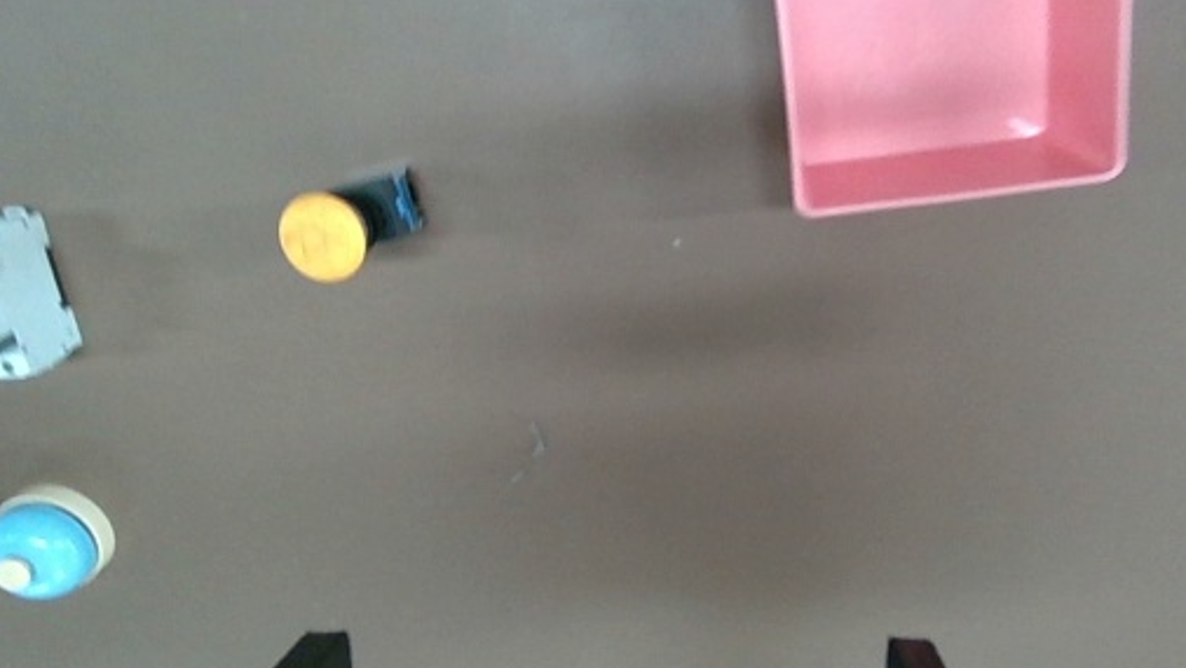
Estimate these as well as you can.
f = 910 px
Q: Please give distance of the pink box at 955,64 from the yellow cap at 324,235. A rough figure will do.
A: about 12 inches
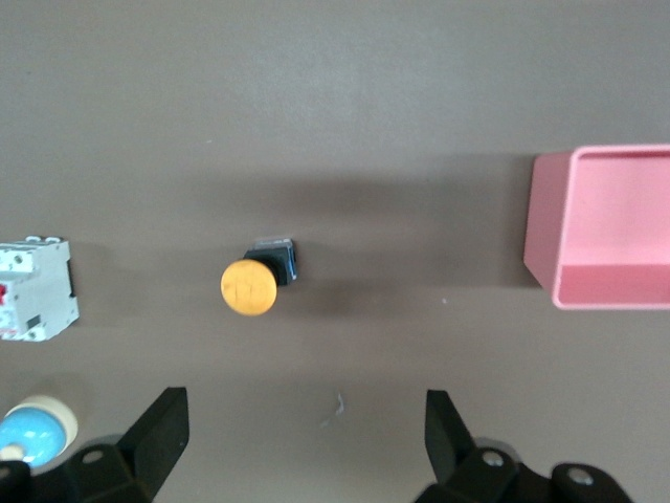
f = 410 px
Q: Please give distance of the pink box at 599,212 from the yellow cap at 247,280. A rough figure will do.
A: about 11 inches
